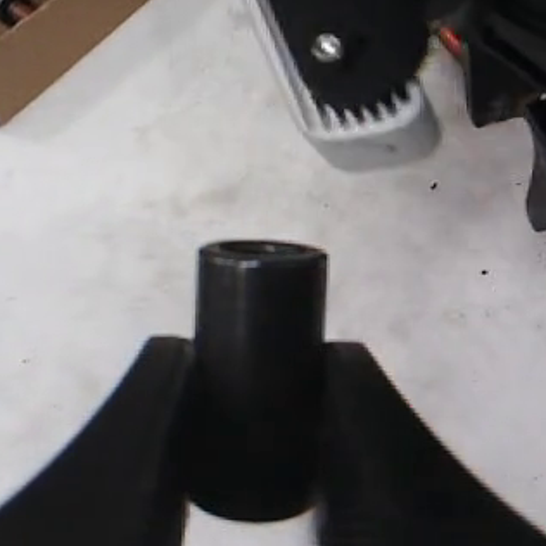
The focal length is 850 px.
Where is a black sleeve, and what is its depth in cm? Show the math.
Location: (263, 379)
Edge pixels: (245, 521), (268, 241)
Apparent span = sqrt((268 - 245)**2 + (521 - 241)**2) = 281 px
Actual span ~ 3.6 cm
Distance from the camera = focal length * actual span / apparent span = 850 * 3.6 / 281 = 10.9 cm
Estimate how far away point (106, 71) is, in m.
0.376
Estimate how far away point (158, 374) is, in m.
0.103
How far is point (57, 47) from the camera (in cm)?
36.9
